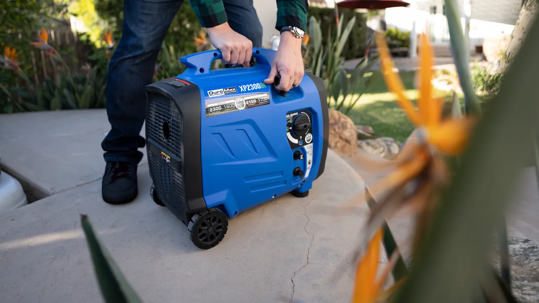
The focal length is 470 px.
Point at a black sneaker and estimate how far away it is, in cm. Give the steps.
Pixel: (119, 183)
Edge pixels: (116, 203), (122, 162)
Size in pixels = √((122 − 116)² + (203 − 162)²) = 41 px
Physical size ≈ 15.0 cm
Distance from the camera = focal length × physical size ÷ size in pixels = 470 × 15.0 ÷ 41 = 172.0 cm
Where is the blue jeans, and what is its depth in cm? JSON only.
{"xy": [148, 37], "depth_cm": 167.7}
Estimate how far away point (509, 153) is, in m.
0.431
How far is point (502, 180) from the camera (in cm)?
43.4
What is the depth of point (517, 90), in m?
0.429
